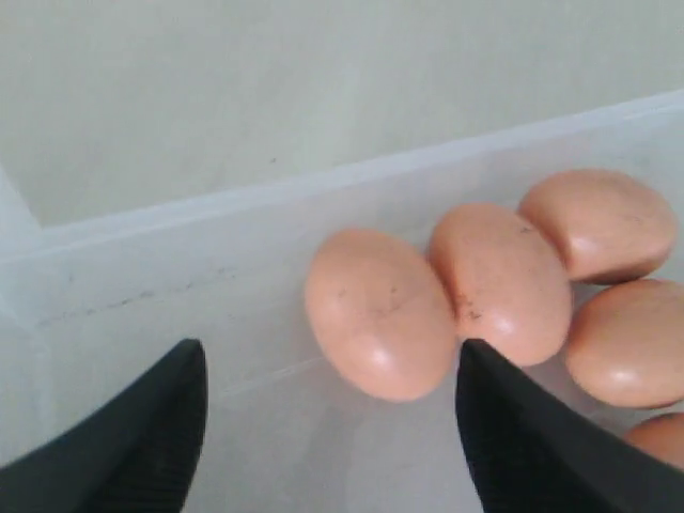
Work out how far the spot at <104, 399> is from the camera's viewpoint. No need to be exact. Answer: Approximately 0.18m.
Camera distance of the spot at <39, 198>? No need to be exact. Answer: Approximately 0.20m.
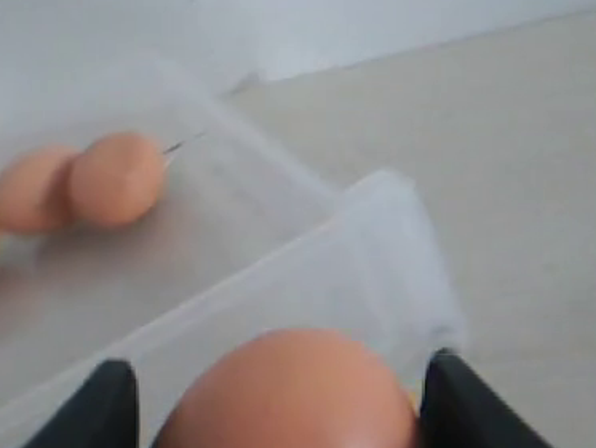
Work out how far the spot at <414, 39> is from the camera's viewpoint. No need to be exact. Answer: Approximately 0.46m.
Camera distance of the spot at <37, 343>? No need to be exact. Answer: Approximately 0.36m.
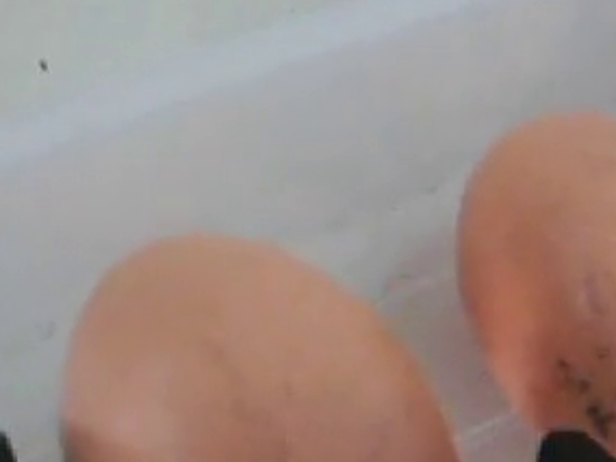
Work out how far the spot at <44, 196> is from the camera's viewpoint. No need to be exact. Answer: Approximately 0.17m.
Camera distance of the spot at <426, 14>? No need to be exact. Answer: Approximately 0.19m.
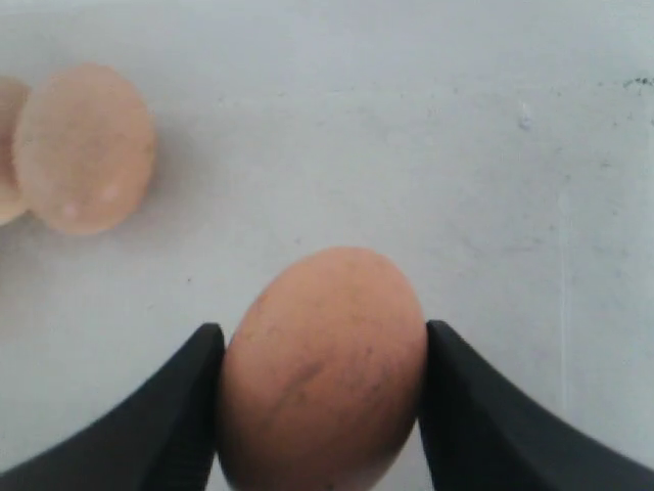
Work out how far the spot at <642, 438> is from the camera's viewpoint. No need to be exact. Answer: Approximately 0.14m.
Camera distance of the spot at <352, 207>? No need to be exact. Answer: Approximately 0.18m.
